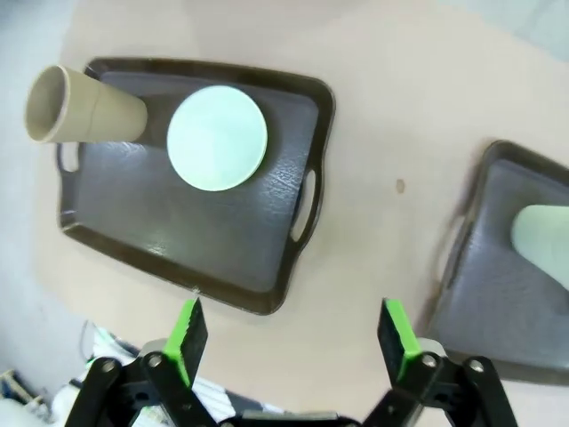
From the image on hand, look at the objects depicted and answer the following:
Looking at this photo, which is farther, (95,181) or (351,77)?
(95,181)

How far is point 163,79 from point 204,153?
0.15m

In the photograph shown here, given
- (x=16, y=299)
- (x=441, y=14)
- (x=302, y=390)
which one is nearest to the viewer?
(x=441, y=14)

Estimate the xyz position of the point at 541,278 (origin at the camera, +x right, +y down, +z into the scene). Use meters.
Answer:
(0.332, 0.077, 0.327)

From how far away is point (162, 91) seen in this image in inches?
15.39

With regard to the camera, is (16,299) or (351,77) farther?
(16,299)

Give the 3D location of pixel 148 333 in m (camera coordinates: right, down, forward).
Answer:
(-0.222, 0.179, 0.459)

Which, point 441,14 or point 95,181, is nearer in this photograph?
point 441,14

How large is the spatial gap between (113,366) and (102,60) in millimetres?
475

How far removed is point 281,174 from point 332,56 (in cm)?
15.6

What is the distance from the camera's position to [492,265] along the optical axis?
1.116 feet

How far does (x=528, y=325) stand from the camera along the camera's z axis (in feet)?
1.11

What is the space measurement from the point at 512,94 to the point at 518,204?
136mm

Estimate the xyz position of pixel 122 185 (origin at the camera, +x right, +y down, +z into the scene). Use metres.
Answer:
(-0.241, -0.050, 0.423)

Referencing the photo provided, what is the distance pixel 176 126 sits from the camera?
33.9 centimetres

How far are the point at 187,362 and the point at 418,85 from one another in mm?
360

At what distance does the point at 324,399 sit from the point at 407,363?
38.2cm

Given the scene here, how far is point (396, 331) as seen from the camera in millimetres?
115

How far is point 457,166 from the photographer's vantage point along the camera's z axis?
0.34 meters

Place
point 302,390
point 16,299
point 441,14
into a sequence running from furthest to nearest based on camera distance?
point 16,299
point 302,390
point 441,14

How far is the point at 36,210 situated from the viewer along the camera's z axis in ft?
1.57

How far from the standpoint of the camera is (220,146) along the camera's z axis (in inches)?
13.43

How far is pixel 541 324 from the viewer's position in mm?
333
